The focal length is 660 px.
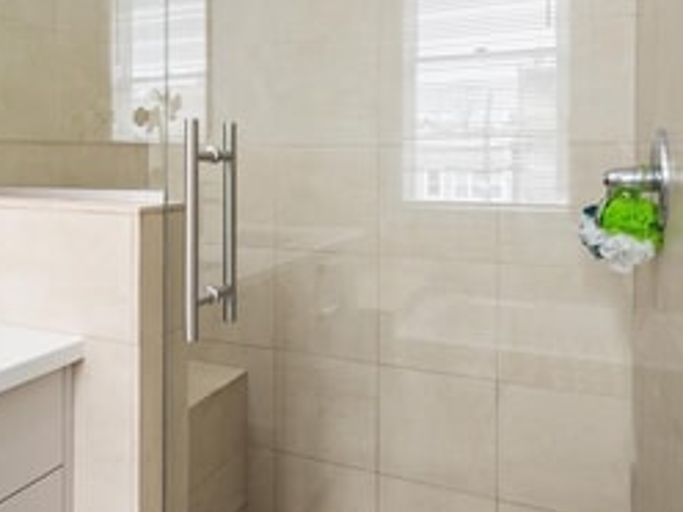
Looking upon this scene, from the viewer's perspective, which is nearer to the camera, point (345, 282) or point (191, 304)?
point (191, 304)

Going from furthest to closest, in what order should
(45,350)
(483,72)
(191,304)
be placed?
(483,72) → (191,304) → (45,350)

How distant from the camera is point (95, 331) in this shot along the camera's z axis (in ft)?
3.26

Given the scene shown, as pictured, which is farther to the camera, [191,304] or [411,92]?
[411,92]

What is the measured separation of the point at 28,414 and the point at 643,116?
126 centimetres

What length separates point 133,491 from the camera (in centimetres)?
101

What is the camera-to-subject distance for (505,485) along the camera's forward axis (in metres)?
1.72

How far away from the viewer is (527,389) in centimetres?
168

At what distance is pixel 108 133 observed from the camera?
3.97 ft

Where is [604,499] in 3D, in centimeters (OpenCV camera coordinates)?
(54, 51, 168)

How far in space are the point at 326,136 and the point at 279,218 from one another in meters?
0.24

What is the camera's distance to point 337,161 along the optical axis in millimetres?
1645

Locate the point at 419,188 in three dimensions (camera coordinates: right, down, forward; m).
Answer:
(0.17, -0.18, 1.65)

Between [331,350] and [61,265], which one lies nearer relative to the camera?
[61,265]

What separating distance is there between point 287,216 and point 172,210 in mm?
594

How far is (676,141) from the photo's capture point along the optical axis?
1.13 meters

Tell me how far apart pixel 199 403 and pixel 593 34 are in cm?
114

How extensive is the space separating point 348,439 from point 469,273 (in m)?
0.52

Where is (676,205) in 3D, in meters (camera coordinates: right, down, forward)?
(0.50, -0.09, 1.15)

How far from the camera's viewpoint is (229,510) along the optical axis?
1.59m

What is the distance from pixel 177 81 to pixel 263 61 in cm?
30

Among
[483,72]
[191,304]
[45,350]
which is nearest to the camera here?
[45,350]

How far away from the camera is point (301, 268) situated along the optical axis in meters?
1.69
